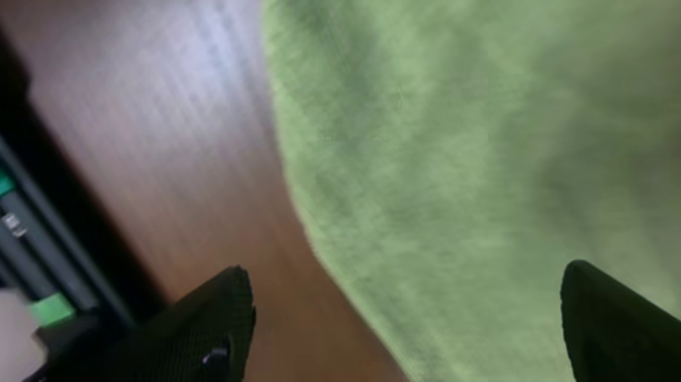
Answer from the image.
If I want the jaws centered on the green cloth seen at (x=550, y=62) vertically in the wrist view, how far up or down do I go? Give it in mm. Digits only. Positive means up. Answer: 20
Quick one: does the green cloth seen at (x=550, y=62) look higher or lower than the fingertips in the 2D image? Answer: higher
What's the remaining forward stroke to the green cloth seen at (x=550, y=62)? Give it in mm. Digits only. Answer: 126
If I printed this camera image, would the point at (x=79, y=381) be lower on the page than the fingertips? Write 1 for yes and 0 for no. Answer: 1
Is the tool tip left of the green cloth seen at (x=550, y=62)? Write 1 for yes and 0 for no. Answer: 1
